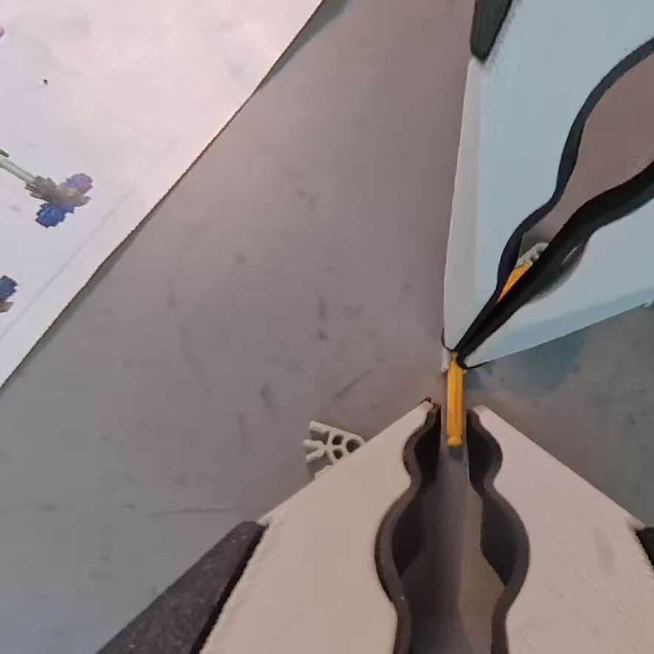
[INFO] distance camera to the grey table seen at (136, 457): 0.145 m
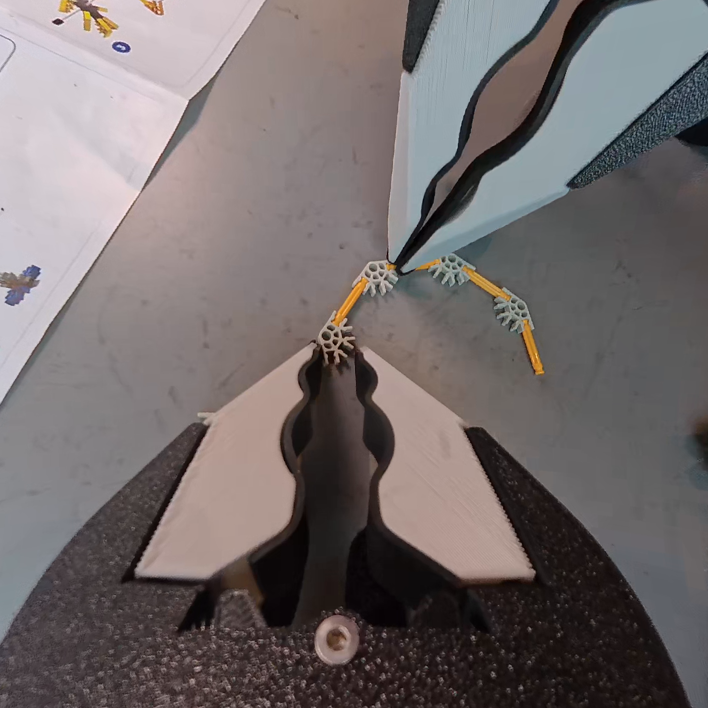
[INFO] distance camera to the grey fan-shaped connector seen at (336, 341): 0.158 m
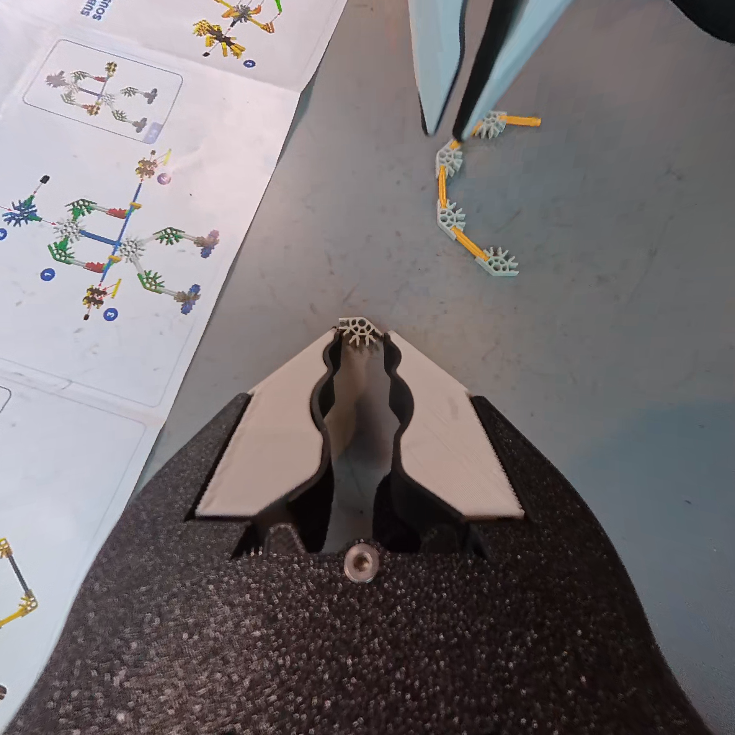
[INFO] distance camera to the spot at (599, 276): 0.167 m
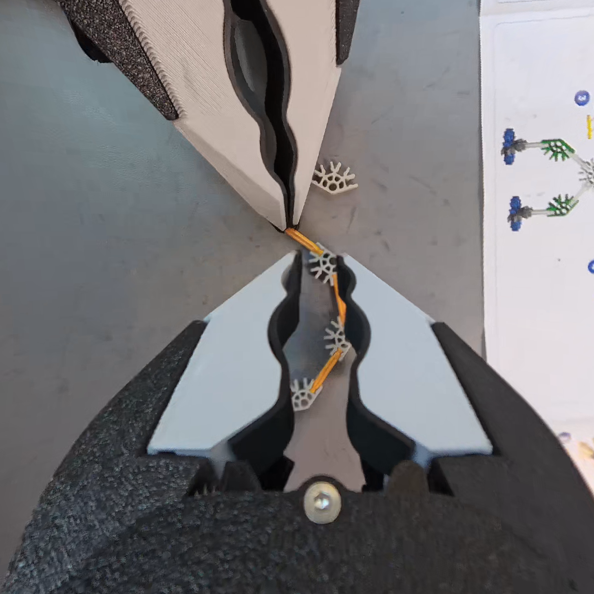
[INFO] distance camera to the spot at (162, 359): 0.086 m
